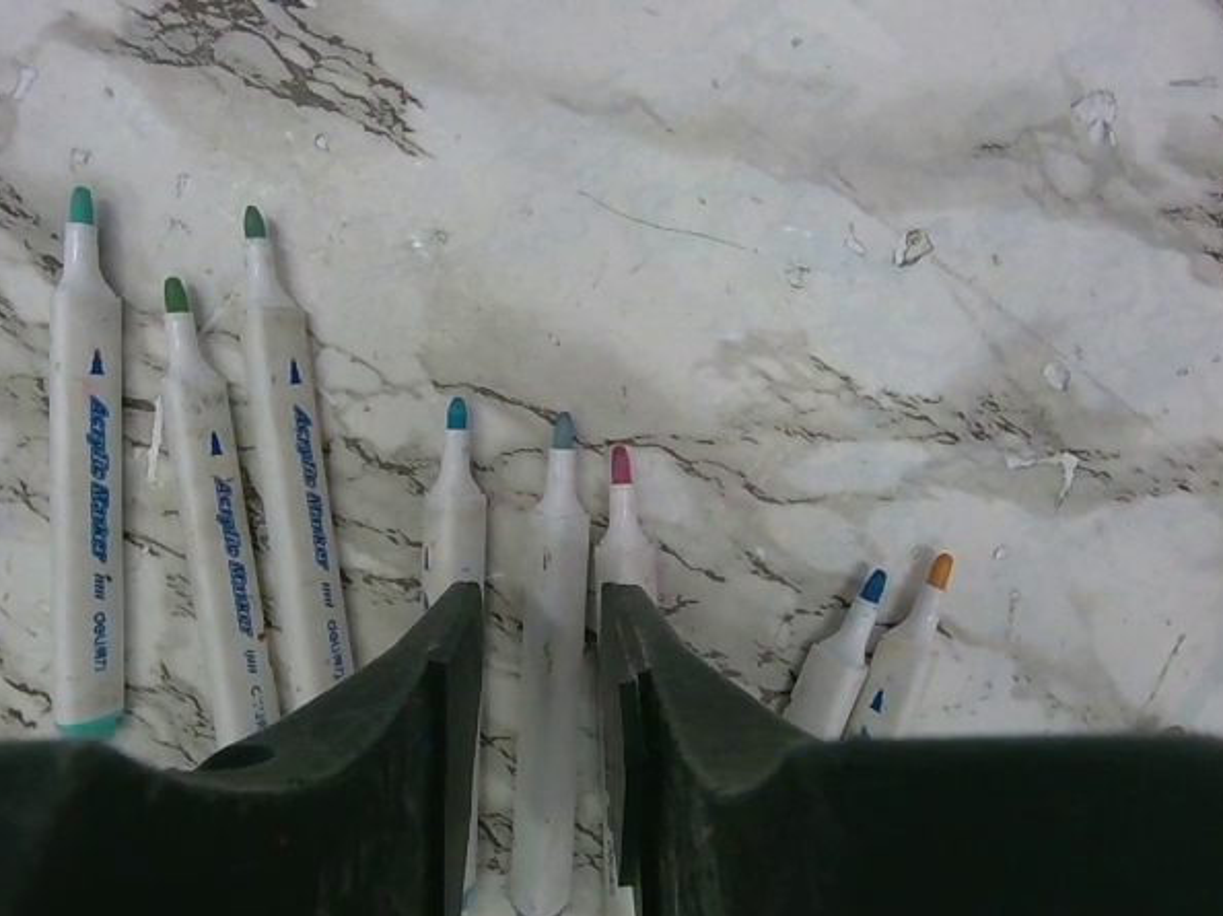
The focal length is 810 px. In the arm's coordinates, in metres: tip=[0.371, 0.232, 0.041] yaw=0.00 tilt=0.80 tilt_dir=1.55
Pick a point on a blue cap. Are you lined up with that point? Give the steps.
Blue cap: pixel (871, 591)
Going straight down, the gripper lands at: (544, 575)
Gap right in the image ≈ 0.069 m
Gap up in the image ≈ -0.003 m
Image right, in the arm's axes = (cos(yaw), sin(yaw)) = (cos(0.00), sin(0.00)) = (1.000, 0.000)
Image up, in the arm's axes = (-sin(yaw), cos(yaw)) = (0.000, 1.000)
Move = gap right × image right + gap up × image up = 0.069 × (1.000, 0.000) + (-0.003) × (0.000, 1.000) = (0.069, -0.003) m
New position = tip + move = (0.371, 0.232) + (0.069, -0.003) = (0.440, 0.229) m
Length of the move = √(0.069² + (-0.003)²) = 0.069 m
Lined up (within 0.02 m)? 0.069 ≥ 0.02, so no
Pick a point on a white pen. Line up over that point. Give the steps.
White pen: pixel (194, 392)
Going straight down, the gripper lands at: (544, 575)
Gap right in the image ≈ -0.068 m
Gap up in the image ≈ 0.039 m
Image right, in the arm's axes = (cos(yaw), sin(yaw)) = (cos(0.00), sin(0.00)) = (1.000, 0.000)
Image up, in the arm's axes = (-sin(yaw), cos(yaw)) = (0.000, 1.000)
Move = gap right × image right + gap up × image up = -0.068 × (1.000, 0.000) + 0.039 × (0.000, 1.000) = (-0.068, 0.039) m
New position = tip + move = (0.371, 0.232) + (-0.068, 0.039) = (0.303, 0.271) m
Length of the move = √((-0.068)² + 0.039²) = 0.078 m
Lined up before the move (within 0.02 m)? 0.078 ≥ 0.02, so no
